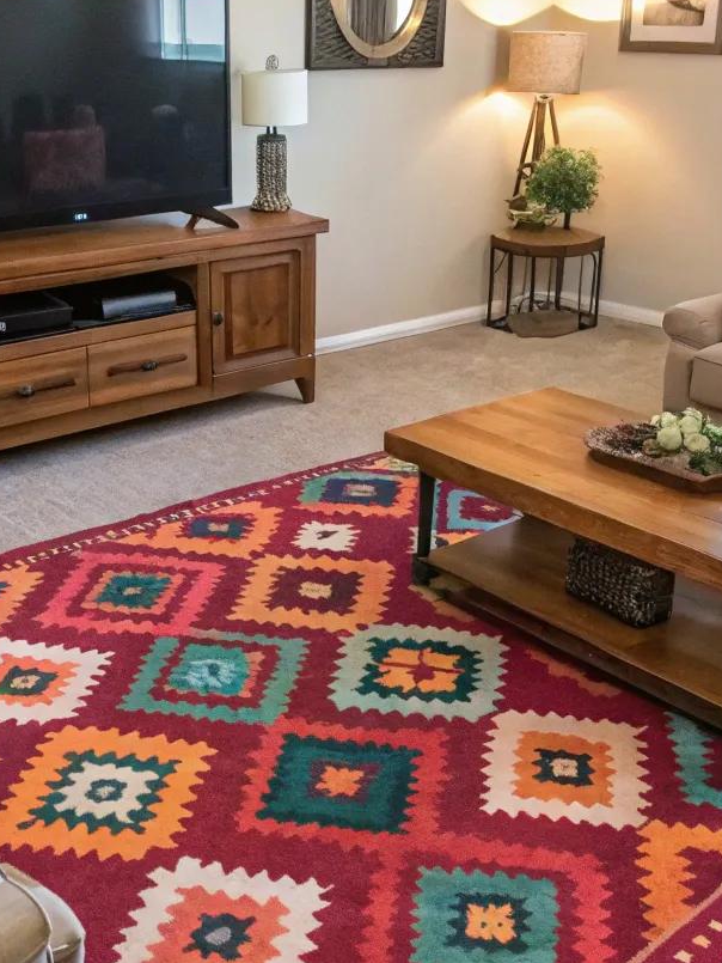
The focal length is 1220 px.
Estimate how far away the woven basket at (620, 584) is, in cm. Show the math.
Opposite edges: (567, 567), (672, 607)
Physical size ≈ 26.4 cm
Apparent size = √((672 - 567)² + (607 - 567)²) = 112 px
Distance = focal length × physical size / apparent size = 1220 × 26.4 / 112 = 287.6 cm
